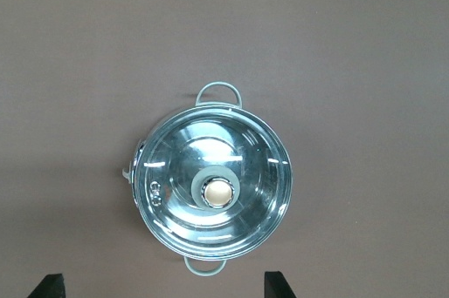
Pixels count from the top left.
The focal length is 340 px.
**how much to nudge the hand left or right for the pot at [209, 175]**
right: 0.045 metres

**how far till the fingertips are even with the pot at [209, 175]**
approx. 0.319 metres

